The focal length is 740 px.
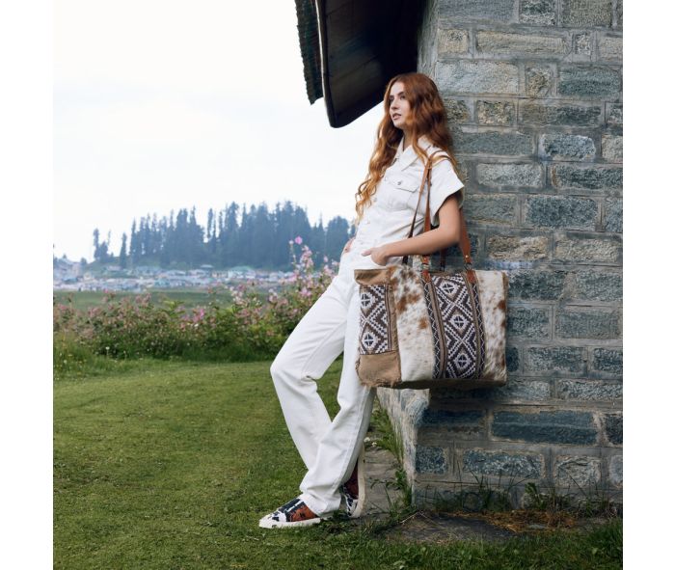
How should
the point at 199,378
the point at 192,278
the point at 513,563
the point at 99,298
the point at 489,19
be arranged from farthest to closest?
the point at 192,278
the point at 99,298
the point at 199,378
the point at 489,19
the point at 513,563

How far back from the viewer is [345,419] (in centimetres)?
337

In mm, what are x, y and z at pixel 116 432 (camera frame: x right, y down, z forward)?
(-1718, 1145, 5766)

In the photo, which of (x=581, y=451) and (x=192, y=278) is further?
(x=192, y=278)

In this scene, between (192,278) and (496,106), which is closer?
(496,106)

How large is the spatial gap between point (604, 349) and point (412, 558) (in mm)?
1438

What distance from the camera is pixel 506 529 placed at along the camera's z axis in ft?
11.3

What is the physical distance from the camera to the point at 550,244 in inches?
144

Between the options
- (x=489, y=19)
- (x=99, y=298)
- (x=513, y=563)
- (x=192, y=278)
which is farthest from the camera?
(x=192, y=278)

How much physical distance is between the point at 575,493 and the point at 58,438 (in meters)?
3.73

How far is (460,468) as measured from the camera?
144 inches

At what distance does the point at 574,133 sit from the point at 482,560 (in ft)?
6.75

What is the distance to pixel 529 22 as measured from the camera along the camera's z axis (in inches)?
143

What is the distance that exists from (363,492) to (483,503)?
62cm

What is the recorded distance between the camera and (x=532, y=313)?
3.66 meters

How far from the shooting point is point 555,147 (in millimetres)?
3656

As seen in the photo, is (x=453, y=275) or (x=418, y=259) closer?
(x=453, y=275)

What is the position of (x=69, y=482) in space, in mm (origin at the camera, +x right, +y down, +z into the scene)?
(-1600, 1182, 4441)

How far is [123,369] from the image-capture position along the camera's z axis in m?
9.29

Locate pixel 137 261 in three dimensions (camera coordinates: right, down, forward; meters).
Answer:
(-11.38, -1.32, 42.25)

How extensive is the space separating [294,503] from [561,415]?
138 centimetres

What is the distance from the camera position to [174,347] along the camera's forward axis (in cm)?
1041

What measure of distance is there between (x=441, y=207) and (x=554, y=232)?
695 mm
